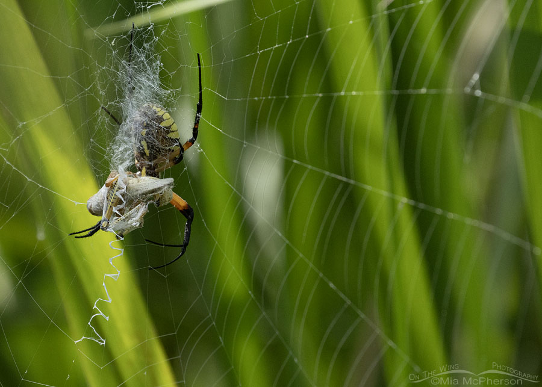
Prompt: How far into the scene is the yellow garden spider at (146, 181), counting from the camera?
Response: 0.127 metres

